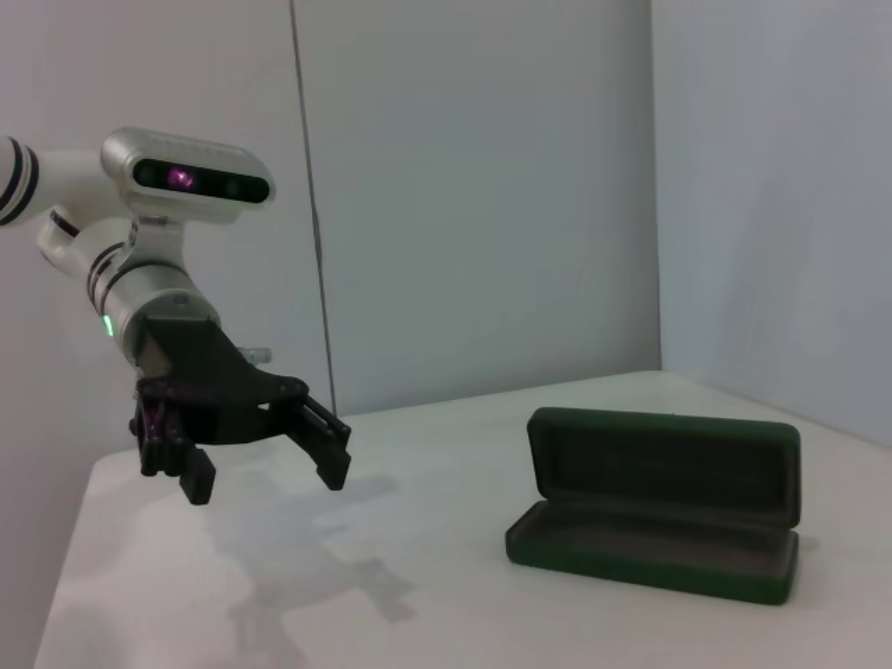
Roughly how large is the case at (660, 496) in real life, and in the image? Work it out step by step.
Real size ~ 16.2 cm
Opposite edges: (537, 478), (799, 517)
Size in pixels = sqrt((799 - 537)**2 + (517 - 478)**2) = 265 px
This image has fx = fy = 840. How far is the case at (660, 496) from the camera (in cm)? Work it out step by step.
Distance from the camera = focal length * real size / size in pixels = 840 * 16.2 / 265 = 51.4 cm
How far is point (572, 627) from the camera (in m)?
0.428
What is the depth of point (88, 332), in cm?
75.4
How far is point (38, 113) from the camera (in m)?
0.713
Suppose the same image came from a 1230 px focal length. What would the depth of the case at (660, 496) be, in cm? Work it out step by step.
Distance from the camera = focal length * real size / size in pixels = 1230 * 16.2 / 265 = 75.2 cm
